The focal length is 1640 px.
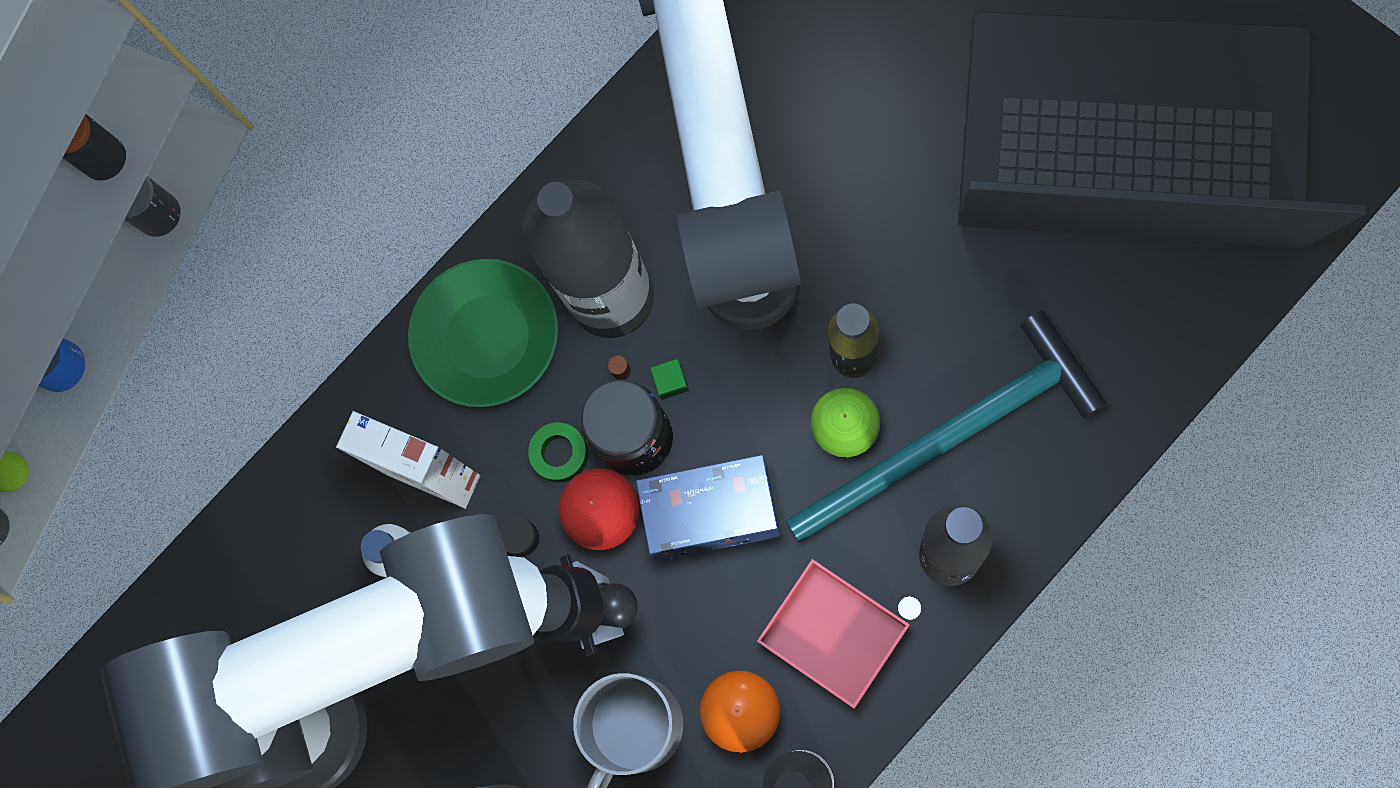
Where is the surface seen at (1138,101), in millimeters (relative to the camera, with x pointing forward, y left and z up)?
(1644, -440, 294)

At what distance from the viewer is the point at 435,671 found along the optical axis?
1.288m

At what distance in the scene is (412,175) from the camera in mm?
2559

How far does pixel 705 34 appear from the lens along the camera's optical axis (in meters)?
1.355

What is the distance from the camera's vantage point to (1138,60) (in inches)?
65.05

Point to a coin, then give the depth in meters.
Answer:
(909, 608), 1.574 meters

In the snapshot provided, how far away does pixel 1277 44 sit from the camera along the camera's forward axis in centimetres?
164.1

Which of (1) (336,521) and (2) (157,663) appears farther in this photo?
(1) (336,521)

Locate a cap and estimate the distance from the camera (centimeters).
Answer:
[519,536], 159.8 centimeters

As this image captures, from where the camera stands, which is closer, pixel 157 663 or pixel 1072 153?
pixel 157 663

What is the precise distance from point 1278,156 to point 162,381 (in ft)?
5.534

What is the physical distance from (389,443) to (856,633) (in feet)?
1.569

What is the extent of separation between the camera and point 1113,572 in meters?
2.330

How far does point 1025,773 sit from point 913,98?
1057 millimetres

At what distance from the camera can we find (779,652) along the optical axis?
157.7 cm

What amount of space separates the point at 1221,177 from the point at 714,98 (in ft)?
1.916

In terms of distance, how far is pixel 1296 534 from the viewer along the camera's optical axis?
7.598ft

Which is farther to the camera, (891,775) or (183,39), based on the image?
(183,39)

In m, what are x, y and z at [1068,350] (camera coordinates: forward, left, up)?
(1.590, -0.358, 0.042)
